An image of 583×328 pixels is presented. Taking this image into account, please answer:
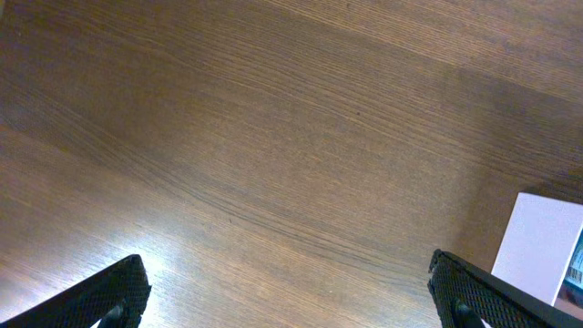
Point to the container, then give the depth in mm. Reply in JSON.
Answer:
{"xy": [546, 248], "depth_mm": 277}

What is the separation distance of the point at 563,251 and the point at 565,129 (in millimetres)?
156

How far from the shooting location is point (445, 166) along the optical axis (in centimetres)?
35.2

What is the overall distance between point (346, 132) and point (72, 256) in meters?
0.431

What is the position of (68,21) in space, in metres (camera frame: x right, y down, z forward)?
(-0.319, -0.204, 0.417)

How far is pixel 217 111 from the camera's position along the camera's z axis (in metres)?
0.390

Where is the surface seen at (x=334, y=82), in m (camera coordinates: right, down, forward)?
(0.053, -0.102, 0.367)

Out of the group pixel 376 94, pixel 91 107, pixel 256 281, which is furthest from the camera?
pixel 91 107

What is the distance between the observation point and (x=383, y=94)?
36.0 centimetres

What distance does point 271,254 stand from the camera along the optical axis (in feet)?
1.267

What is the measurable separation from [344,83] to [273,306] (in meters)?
0.302

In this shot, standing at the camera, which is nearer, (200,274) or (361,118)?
(361,118)

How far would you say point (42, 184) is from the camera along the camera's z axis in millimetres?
432

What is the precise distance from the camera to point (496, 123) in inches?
13.49

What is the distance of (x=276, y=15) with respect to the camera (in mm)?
375

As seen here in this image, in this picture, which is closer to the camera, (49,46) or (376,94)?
(376,94)

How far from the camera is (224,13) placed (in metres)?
0.384

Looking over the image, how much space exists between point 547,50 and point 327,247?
34.2cm
